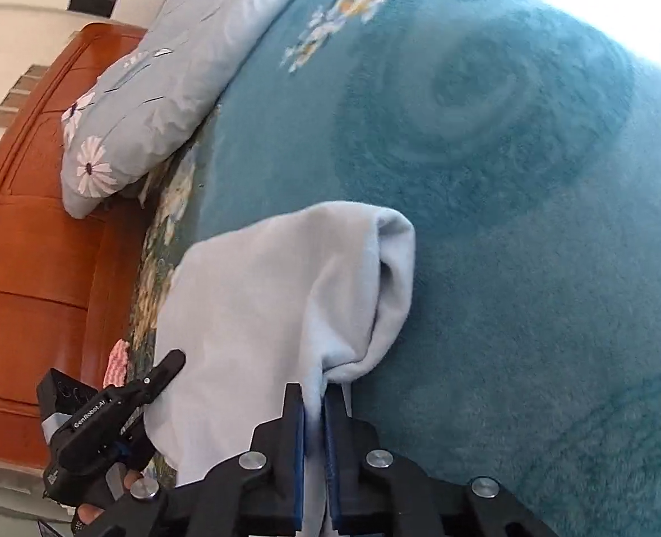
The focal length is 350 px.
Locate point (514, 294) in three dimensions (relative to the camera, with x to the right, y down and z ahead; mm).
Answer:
(56, 6, 93)

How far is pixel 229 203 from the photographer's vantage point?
0.335 m

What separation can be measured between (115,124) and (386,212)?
0.756 metres

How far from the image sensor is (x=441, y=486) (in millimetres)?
68

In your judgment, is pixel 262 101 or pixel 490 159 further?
pixel 262 101

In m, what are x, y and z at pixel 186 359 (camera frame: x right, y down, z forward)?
(-0.108, 0.067, 0.237)

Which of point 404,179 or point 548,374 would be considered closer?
point 548,374

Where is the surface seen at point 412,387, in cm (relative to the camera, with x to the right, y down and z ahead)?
(3.0, 4.2, 11.5)

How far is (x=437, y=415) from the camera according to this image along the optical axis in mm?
104

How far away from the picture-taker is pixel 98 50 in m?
0.985

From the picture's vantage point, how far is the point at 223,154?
40.8 cm

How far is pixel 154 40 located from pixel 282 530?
1.046 metres

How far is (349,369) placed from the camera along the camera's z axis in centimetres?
11.7

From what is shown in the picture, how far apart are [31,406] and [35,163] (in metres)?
0.705

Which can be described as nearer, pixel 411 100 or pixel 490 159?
pixel 490 159

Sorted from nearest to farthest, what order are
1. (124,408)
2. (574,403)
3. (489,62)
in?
1. (574,403)
2. (489,62)
3. (124,408)

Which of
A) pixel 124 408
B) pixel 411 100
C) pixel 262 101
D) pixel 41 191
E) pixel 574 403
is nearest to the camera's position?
pixel 574 403

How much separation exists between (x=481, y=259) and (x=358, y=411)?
0.077 m

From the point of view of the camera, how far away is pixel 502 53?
0.366ft

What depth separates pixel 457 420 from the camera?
98 millimetres

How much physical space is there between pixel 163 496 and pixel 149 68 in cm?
87.3

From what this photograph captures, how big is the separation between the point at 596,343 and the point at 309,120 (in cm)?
23.2

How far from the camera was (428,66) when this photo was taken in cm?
14.9
